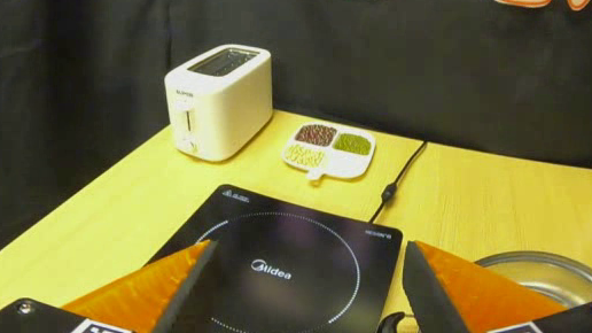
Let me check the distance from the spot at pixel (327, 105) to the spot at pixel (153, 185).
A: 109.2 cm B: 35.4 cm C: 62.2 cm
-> B
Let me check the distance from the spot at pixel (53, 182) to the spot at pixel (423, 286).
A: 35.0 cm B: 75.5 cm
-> B
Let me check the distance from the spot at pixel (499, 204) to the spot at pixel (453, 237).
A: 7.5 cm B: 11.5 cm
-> B
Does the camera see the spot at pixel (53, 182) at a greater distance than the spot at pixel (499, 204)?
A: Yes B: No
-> A
